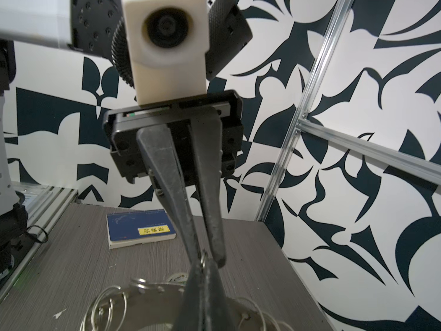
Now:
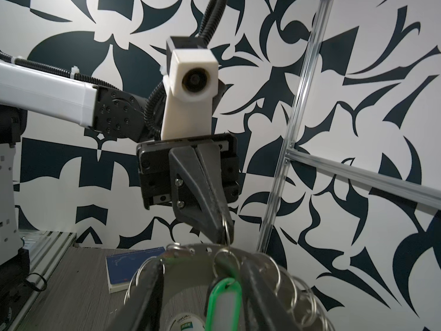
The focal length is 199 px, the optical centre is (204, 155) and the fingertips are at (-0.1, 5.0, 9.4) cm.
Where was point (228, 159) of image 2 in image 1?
[228, 129]
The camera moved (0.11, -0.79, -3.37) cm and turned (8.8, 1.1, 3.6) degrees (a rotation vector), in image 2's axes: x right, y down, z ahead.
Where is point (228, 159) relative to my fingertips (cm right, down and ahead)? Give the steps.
Same point in image 1: (228, 129)
Lens distortion: small, but non-square pixels can throw off triangulation
Estimated depth ≈ 20.6 cm
Right of the camera = (x − centre x) × depth / focal length = (228 − 204) × 20.6 / 199 = 2.5 cm
Down from the camera = (y − centre y) × depth / focal length = (159 − 155) × 20.6 / 199 = 0.4 cm
From the fingertips = (right, down, depth) − fingertips = (2.5, 0.4, 20.6) − (-0.1, 5.0, 9.4) = (2.6, -4.6, 11.2) cm
Between the fingers? no
